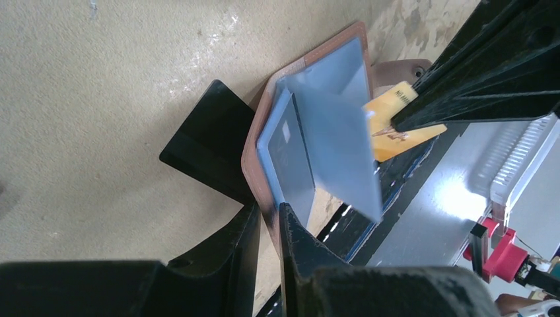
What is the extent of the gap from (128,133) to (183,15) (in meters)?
0.06

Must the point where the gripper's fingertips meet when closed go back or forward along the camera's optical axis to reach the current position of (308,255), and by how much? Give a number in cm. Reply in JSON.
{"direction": "back", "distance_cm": 7.0}

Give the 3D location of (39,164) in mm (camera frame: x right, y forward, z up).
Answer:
(-104, 119, -2)

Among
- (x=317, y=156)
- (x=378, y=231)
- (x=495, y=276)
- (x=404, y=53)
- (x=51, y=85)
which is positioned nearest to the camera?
(x=51, y=85)

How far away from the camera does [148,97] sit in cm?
13.5

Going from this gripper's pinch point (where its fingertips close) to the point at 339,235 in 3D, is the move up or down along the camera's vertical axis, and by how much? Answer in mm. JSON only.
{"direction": "down", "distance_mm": 53}

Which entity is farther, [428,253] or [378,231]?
[428,253]

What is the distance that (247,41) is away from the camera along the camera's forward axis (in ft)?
0.51

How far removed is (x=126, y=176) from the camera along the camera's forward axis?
0.467 feet

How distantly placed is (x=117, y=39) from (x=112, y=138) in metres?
0.04

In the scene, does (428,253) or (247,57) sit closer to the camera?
(247,57)

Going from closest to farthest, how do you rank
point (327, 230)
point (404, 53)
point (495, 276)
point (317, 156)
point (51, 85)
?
1. point (51, 85)
2. point (317, 156)
3. point (404, 53)
4. point (327, 230)
5. point (495, 276)

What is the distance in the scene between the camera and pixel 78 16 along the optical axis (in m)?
0.11

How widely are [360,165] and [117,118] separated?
0.410ft

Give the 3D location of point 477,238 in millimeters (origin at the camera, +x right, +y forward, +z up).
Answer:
(458, 667, -185)

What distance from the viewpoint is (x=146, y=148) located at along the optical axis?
0.14 meters

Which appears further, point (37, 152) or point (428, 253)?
point (428, 253)

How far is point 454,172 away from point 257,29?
40.3cm

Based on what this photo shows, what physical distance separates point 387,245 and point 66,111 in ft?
1.21

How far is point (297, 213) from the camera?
0.17 m

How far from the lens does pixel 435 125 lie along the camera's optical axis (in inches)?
7.27

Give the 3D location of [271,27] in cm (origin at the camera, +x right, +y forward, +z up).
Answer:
(-0.8, 16.1, 7.6)

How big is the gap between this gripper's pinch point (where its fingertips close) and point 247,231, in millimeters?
49

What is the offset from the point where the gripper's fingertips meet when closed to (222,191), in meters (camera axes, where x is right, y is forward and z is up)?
(-0.032, 0.035, 0.004)

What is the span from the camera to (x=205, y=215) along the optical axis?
0.599 feet

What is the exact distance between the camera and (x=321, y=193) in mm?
251

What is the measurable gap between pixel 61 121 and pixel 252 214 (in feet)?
0.29
